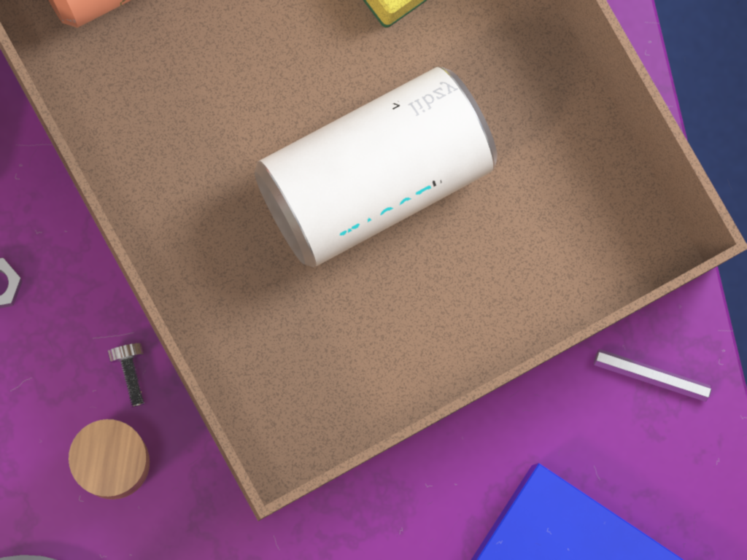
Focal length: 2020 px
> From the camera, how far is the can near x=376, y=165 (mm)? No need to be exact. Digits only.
1090
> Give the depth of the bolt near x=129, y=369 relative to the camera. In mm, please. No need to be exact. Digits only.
1122
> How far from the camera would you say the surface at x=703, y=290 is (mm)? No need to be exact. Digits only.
1164
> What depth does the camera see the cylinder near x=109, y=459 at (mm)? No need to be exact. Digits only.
1070
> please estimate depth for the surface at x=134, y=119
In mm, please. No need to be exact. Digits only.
1150
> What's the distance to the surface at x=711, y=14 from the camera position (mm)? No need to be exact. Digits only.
1857
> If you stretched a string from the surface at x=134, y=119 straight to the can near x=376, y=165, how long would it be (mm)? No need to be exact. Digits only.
153
